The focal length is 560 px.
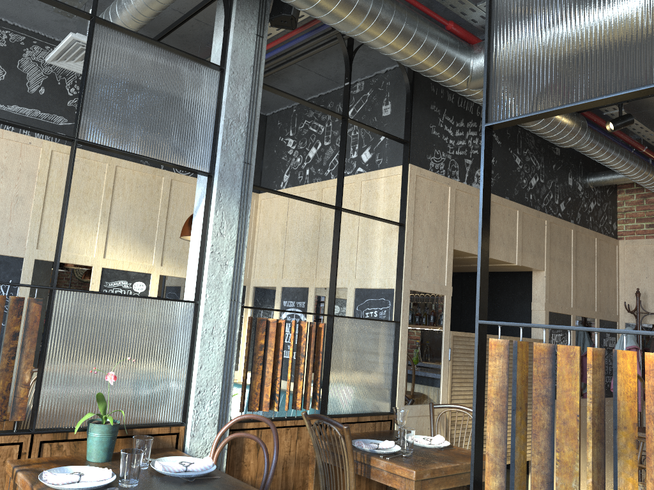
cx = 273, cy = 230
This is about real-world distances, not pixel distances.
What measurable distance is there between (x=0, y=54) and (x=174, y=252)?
196 cm

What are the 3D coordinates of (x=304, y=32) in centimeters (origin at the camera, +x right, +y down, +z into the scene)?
(21, -136, 386)

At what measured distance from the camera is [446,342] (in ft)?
13.3

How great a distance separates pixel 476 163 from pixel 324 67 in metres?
1.44

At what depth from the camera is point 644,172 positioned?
16.8ft

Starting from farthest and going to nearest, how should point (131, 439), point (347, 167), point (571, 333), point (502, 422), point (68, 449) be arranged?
1. point (571, 333)
2. point (347, 167)
3. point (131, 439)
4. point (68, 449)
5. point (502, 422)

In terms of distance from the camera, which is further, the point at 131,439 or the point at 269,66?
the point at 269,66

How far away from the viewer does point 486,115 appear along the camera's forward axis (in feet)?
6.32

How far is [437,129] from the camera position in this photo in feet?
13.8

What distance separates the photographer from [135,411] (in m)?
2.63

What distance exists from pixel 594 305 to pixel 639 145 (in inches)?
63.7

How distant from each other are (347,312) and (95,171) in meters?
2.22

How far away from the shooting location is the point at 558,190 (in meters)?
5.32

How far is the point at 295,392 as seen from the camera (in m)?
3.22

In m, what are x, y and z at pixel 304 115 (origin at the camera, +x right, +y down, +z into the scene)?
(0.27, -1.03, 5.03)

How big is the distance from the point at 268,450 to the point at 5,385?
143cm

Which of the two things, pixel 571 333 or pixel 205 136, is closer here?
pixel 205 136

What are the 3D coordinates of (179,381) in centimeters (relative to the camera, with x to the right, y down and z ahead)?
(-46, 74, 278)

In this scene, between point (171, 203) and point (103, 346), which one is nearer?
point (103, 346)

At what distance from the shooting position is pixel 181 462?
91.6 inches

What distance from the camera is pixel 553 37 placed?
1.79 m

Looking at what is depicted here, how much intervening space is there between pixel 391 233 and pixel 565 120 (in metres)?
1.55

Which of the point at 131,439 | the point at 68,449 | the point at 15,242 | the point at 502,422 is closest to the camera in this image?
the point at 502,422
